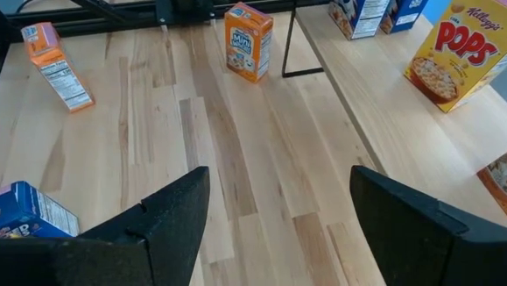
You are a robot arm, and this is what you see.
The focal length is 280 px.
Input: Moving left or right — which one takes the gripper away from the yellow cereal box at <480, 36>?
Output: Left
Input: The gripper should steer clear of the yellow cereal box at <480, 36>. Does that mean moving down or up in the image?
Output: Down
